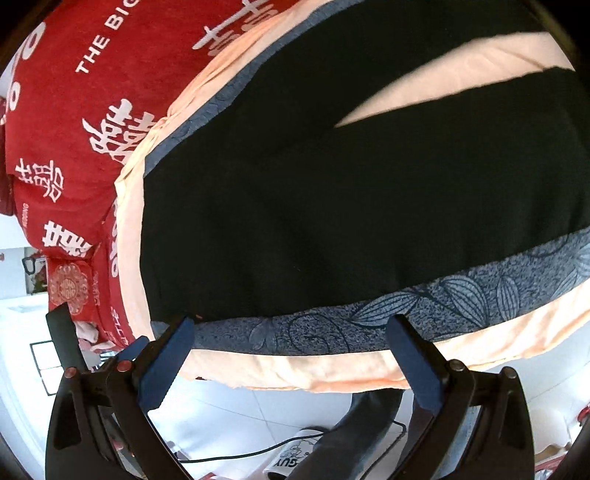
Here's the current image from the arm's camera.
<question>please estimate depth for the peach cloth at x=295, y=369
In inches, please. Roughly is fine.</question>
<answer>about 9 in</answer>
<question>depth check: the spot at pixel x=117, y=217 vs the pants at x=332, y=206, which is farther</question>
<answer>the spot at pixel x=117, y=217</answer>
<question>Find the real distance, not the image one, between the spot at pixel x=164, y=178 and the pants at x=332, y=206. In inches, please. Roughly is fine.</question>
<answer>about 11 in</answer>
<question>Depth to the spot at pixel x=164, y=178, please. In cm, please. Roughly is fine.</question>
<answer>about 30 cm</answer>
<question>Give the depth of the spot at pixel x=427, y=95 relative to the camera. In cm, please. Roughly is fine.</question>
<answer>about 11 cm</answer>
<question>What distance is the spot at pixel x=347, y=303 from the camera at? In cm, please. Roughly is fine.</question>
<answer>about 15 cm</answer>
